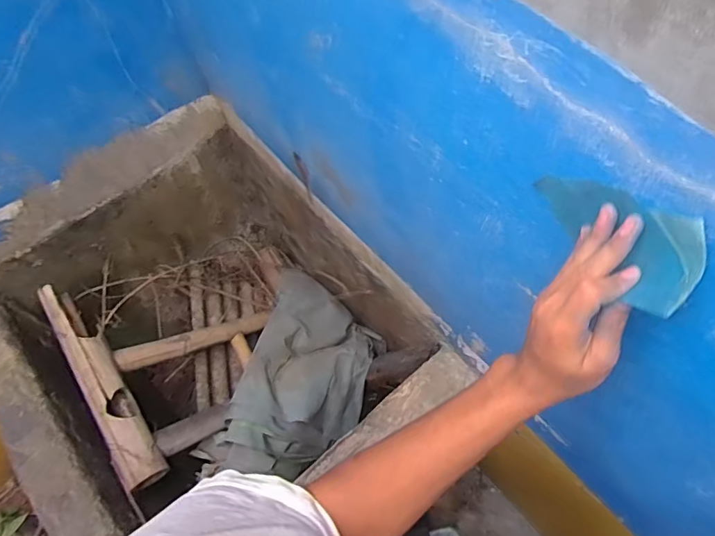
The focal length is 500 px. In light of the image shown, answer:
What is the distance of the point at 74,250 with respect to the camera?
1148 mm

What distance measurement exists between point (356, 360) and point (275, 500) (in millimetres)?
857

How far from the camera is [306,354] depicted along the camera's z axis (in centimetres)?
122.5

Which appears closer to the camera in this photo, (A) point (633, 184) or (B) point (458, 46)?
(A) point (633, 184)

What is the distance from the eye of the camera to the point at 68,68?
91.0 cm

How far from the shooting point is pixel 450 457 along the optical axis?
402 millimetres

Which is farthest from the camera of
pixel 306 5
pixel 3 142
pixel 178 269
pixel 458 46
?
pixel 178 269

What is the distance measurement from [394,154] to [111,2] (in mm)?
628

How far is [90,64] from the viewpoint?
36.54 inches

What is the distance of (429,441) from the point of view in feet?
1.334

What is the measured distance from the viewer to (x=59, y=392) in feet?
3.425

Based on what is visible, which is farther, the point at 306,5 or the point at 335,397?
the point at 335,397

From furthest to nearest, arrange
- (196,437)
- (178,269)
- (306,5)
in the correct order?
(178,269) > (196,437) > (306,5)

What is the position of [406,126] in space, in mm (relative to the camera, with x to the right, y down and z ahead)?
(51, -146, 509)

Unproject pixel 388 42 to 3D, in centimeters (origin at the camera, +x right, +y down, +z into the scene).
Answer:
(2.9, -19.7, 43.4)

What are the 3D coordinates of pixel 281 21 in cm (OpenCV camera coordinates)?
(-8.9, -29.3, 60.1)

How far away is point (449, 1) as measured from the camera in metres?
0.337

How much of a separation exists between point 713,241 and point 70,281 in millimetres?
1240

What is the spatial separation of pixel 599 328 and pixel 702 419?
156 mm

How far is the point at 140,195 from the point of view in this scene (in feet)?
3.860

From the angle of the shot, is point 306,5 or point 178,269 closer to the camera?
point 306,5

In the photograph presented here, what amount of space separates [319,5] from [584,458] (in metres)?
0.718

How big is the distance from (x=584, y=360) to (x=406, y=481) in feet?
0.562
